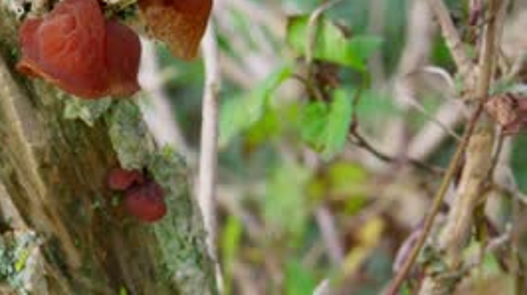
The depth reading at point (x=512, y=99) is 0.697 m.
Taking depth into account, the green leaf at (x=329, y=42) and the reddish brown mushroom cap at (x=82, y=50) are 0.211 m apart.
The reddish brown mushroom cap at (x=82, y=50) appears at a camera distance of 0.615 m.
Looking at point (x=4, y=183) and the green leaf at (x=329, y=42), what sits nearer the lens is point (x=4, y=183).
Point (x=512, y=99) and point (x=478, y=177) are 0.058 m apart.
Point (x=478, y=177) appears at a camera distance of 0.744 m.
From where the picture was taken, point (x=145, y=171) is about 0.699 m away.
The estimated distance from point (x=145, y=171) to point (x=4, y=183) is 0.060 m.
